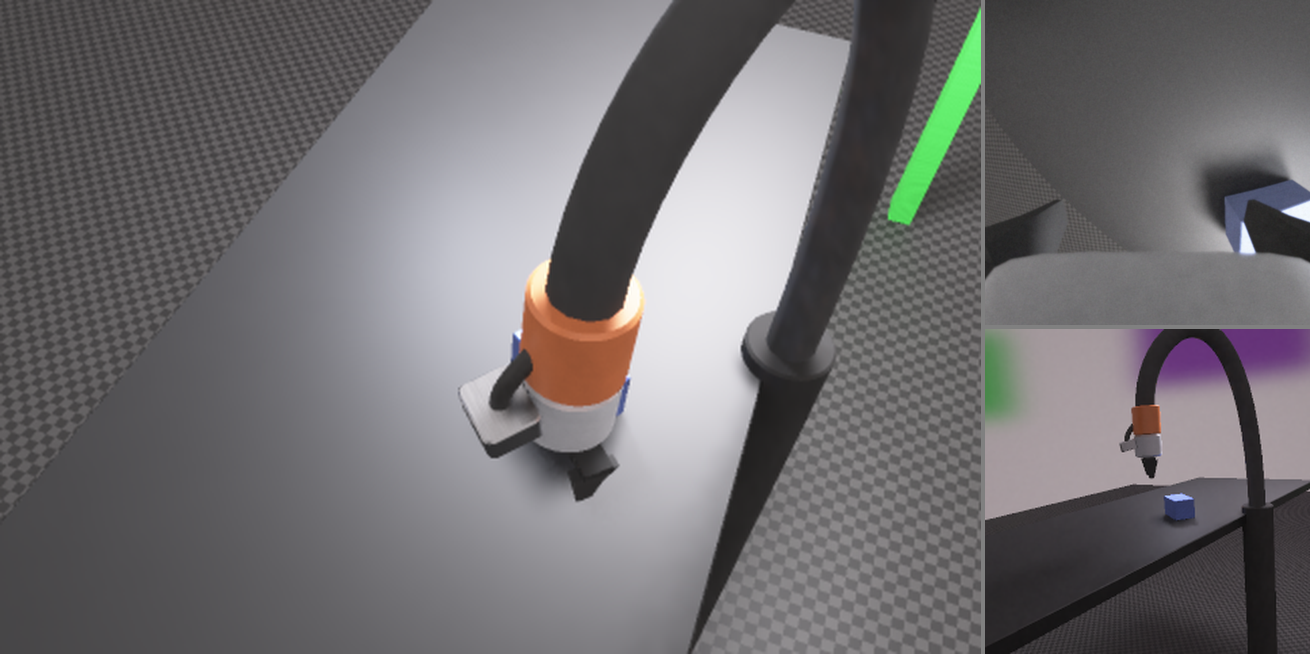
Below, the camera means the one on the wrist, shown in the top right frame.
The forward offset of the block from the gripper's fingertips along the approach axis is 0.116 meters.
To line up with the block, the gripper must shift right.
